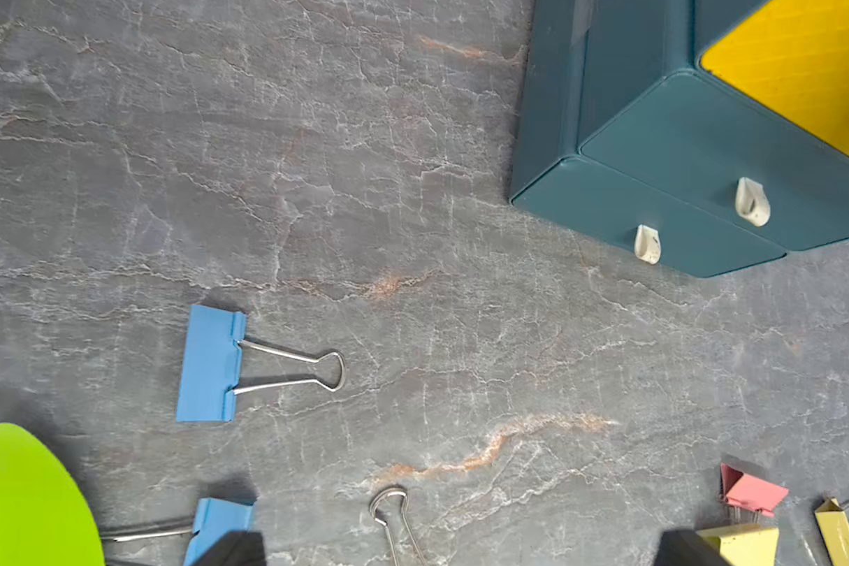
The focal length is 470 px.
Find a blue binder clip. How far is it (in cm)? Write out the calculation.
Pixel: (215, 336)
Opposite edges: (183, 362), (341, 385)
Size in the image = √((341 − 183)² + (385 − 362)²) = 160 px
True size ≈ 7.8 cm
Distance = focal length × true size ÷ size in the image = 470 × 7.8 ÷ 160 = 22.9 cm
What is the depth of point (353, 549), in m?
0.248
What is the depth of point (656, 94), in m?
0.209
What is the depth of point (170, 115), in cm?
25.4
